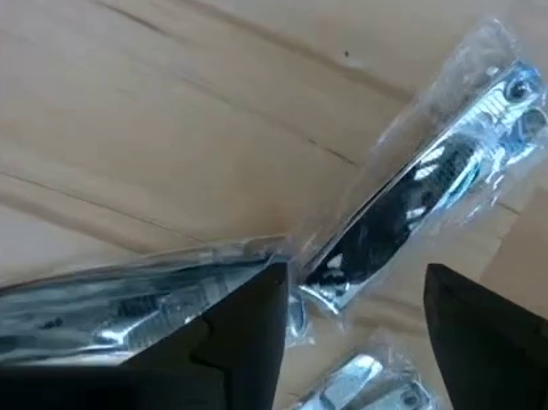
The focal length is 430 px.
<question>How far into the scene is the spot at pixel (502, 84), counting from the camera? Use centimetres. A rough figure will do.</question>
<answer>roughly 10 cm</answer>
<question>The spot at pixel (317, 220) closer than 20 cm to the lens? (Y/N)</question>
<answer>Y</answer>
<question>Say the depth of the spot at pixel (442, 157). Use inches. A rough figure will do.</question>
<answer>roughly 4 in</answer>
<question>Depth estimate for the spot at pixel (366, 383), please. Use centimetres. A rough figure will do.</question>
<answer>roughly 14 cm</answer>
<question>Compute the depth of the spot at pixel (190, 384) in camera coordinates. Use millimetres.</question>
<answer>roughly 48 mm</answer>
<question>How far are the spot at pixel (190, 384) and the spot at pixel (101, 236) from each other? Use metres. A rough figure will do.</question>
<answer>roughly 0.09 m</answer>
